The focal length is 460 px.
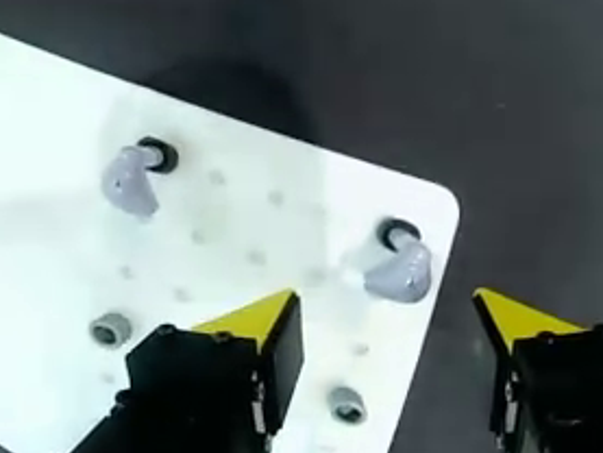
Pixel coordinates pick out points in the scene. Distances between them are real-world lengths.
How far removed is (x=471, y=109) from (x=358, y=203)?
2.09 inches

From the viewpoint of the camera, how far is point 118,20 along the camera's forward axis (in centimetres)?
14.9

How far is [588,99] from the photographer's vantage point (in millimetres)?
149

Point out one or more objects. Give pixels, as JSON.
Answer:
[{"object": "lavender earbud", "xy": [395, 266]}]

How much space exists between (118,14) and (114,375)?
127mm

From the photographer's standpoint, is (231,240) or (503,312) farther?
(231,240)

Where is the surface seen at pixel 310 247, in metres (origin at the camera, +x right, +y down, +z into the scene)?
(0.003, 0.006, 0.145)

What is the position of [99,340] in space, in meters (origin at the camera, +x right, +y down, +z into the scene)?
(-0.069, 0.041, 0.142)

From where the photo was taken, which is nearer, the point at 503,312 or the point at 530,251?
the point at 503,312

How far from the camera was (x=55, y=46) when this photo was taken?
14.9 cm

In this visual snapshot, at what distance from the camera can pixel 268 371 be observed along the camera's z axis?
9.1 centimetres

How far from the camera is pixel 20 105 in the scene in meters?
0.144

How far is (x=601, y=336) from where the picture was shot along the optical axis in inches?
3.05

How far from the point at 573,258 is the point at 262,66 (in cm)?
13.3

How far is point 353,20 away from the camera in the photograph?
0.487 feet

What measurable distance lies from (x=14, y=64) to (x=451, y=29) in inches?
6.59

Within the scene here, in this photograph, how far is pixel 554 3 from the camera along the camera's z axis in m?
0.147
